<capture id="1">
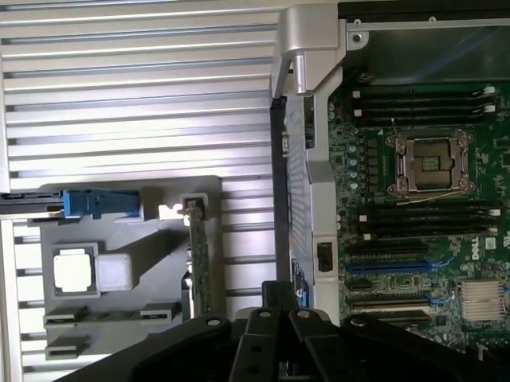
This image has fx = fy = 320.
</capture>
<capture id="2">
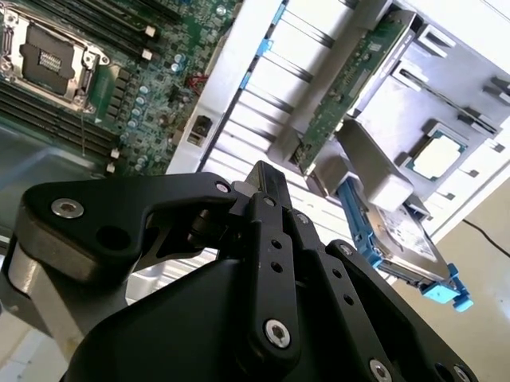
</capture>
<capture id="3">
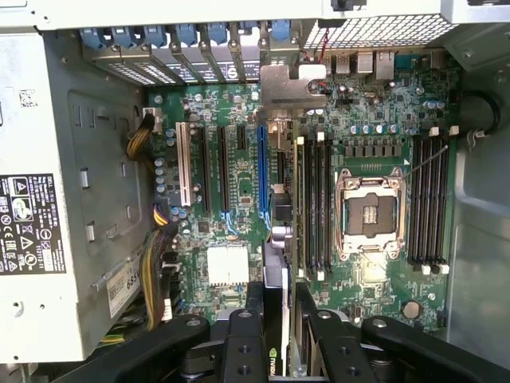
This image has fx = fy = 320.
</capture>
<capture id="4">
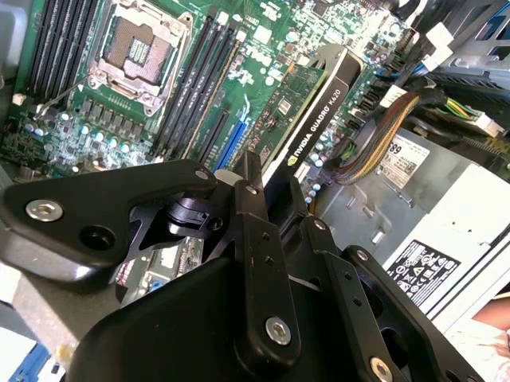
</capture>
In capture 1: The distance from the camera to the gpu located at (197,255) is 313 millimetres.
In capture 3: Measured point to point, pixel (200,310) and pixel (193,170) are 160 millimetres apart.
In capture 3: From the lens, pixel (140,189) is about 310 millimetres away.
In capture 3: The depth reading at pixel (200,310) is 361 millimetres.
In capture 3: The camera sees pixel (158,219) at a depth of 308 millimetres.
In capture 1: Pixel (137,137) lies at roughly 377 millimetres from the camera.
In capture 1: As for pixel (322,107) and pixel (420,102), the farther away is pixel (420,102).
